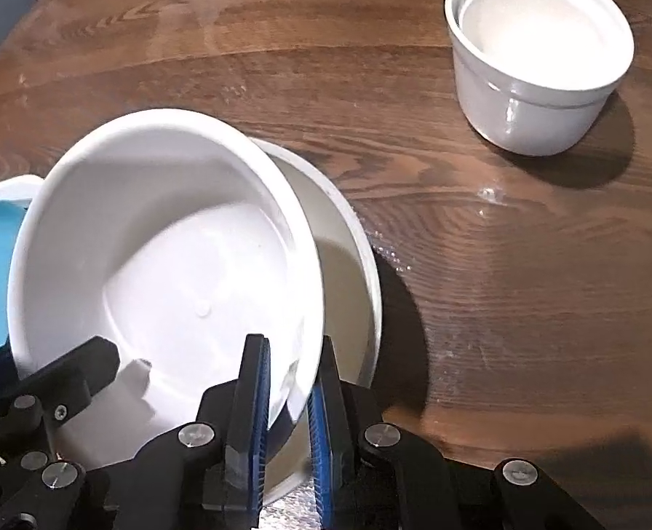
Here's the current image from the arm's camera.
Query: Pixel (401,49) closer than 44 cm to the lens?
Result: Yes
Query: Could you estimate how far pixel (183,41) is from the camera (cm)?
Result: 27.3 cm
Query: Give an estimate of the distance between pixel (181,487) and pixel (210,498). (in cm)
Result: 0.6 cm
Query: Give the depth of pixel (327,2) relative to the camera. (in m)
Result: 0.258 m
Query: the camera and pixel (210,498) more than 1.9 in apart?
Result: Yes
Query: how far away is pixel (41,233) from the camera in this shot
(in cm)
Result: 13.4 cm
